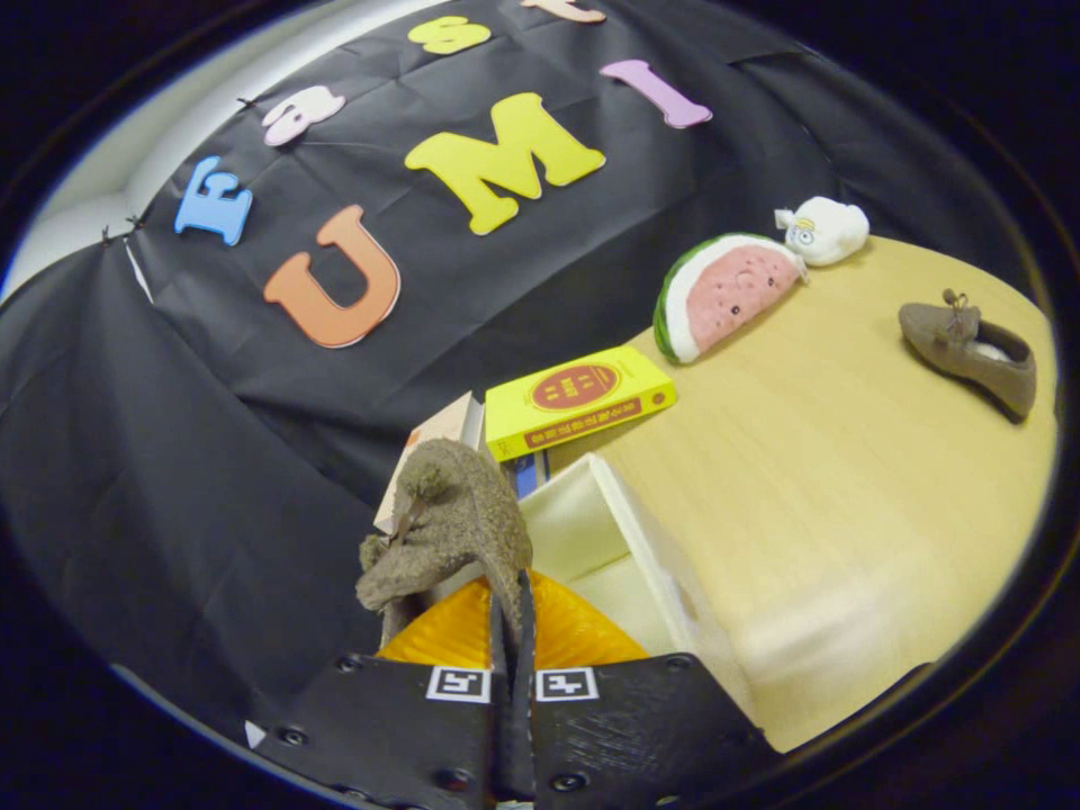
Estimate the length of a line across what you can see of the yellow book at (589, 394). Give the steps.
Real span ≈ 26.9 cm
Edge pixels: (485, 428), (660, 371)
Span in pixels = √((660 - 485)² + (428 - 371)²) = 184 px
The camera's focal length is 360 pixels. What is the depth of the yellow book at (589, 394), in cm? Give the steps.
Distance from the camera = focal length × real span / span in pixels = 360 × 26.9 / 184 = 52.6 cm
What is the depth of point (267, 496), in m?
0.742
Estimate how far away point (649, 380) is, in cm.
48.2
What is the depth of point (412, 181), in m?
0.609
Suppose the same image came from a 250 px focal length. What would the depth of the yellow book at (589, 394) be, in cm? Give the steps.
Distance from the camera = focal length × real span / span in pixels = 250 × 26.9 / 184 = 36.5 cm
